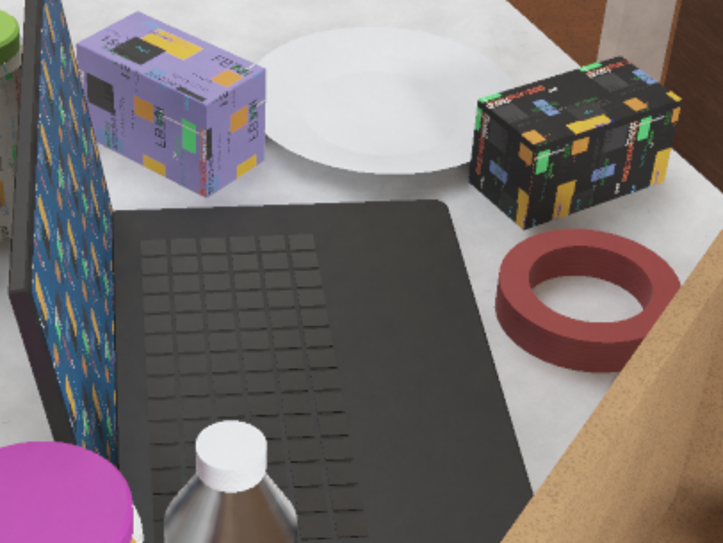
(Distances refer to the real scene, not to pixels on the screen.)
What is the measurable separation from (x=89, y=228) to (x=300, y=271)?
0.512ft

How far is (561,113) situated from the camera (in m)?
1.062

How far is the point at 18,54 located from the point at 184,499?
0.388 meters

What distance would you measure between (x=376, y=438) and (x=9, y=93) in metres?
0.310

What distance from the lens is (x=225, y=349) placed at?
94.0 centimetres

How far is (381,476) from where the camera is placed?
2.844ft

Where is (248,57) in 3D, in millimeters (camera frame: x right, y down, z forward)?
(-87, -164, 1230)

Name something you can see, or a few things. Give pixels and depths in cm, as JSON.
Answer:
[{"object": "plate", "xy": [378, 98], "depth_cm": 118.6}]

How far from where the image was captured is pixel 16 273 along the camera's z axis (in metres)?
0.665

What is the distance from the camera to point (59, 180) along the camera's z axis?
808 mm

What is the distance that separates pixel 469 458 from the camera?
882 millimetres

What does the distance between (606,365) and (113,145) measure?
0.384 meters

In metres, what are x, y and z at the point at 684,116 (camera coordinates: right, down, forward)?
(0.510, -0.244, 2.565)

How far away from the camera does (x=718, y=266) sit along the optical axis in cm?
77.0

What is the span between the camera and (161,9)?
4.207 ft
